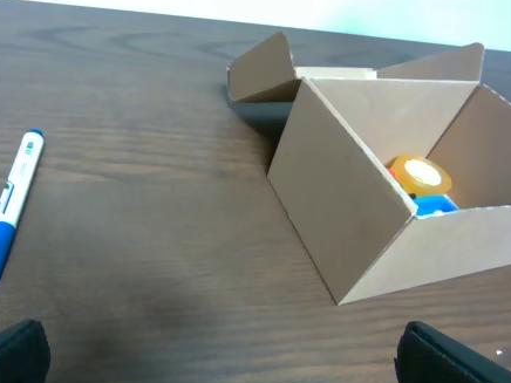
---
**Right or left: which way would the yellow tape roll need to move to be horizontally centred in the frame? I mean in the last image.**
Left.

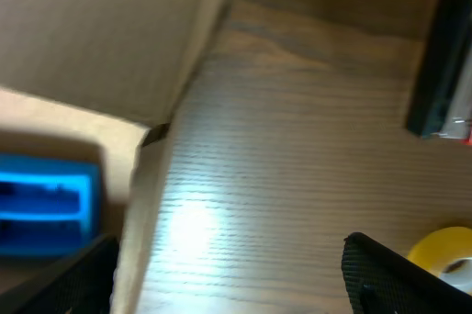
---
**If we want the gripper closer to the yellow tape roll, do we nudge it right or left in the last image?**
Right.

